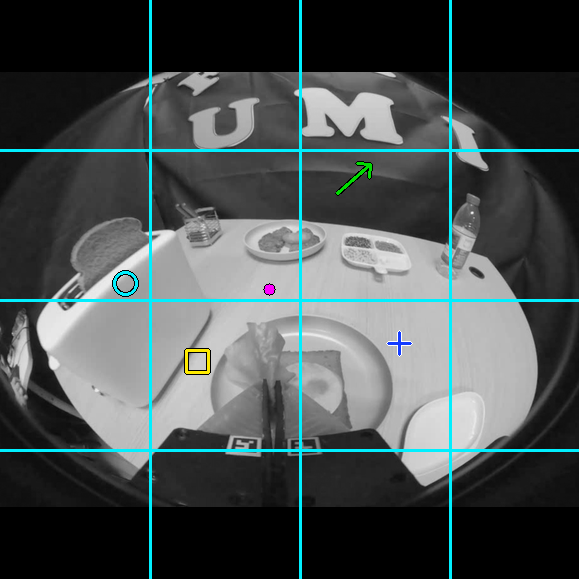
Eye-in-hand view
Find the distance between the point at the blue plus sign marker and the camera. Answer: Approximately 9.6 in.
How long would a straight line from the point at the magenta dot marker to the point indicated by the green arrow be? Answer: That's roughly 23.9 in.
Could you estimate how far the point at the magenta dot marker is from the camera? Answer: Depth: 13.8 in.
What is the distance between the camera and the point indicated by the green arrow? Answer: About 20.1 in from the camera.
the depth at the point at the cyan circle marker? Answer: Somewhere near 5.3 in.
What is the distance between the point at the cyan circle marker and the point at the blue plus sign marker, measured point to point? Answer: Straight line: 13.3 in.
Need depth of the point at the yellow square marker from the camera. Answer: Estimated at 9.0 in.
